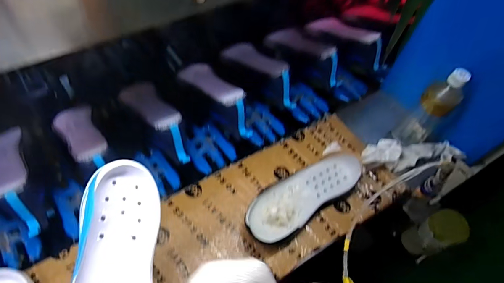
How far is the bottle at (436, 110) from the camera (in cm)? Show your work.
Opposite edges: (467, 70), (401, 142)
Actual span: about 20.2 cm
Apparent span = sqrt((467 - 401)^2 + (142 - 70)^2) = 98 px
Focal length: about 310 px
Depth = focal length * actual span / apparent span = 310 * 20.2 / 98 = 63.9 cm
